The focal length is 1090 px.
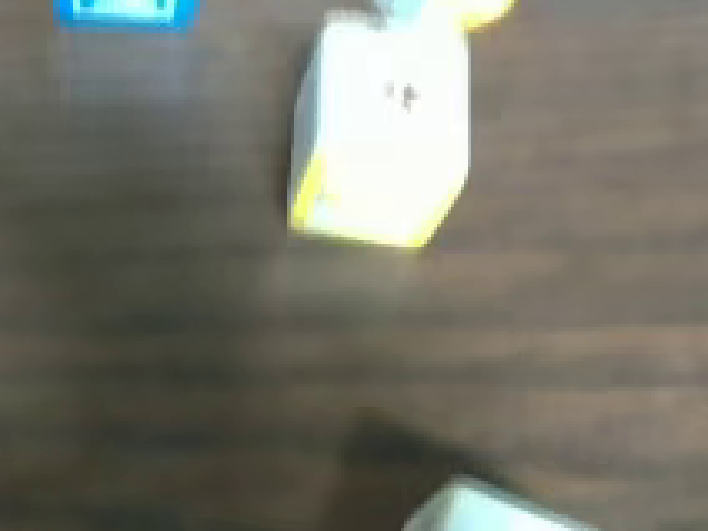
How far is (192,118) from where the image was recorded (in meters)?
0.236

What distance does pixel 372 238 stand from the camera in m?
0.232

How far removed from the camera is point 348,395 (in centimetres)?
21.5

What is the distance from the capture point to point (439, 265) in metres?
0.235

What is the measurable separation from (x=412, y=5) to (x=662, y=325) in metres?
0.089

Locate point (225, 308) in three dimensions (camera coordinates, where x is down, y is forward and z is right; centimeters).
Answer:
(0.9, 21.6, -2.6)

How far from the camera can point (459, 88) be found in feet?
0.719

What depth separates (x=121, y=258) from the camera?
0.707 ft

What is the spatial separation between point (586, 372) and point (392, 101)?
69mm

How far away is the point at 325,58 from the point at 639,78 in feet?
0.304

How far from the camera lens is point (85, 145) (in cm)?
22.6

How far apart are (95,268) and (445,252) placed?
0.243 ft

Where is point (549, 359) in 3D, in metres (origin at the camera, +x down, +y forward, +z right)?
(0.020, 0.231, 0.039)

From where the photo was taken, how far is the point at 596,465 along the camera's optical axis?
0.728 feet

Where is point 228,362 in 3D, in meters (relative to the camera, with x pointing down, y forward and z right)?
(0.019, 0.211, -0.025)

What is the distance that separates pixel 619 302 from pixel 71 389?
0.118 metres

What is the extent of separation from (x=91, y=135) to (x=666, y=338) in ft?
0.422

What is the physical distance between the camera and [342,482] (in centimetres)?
20.6
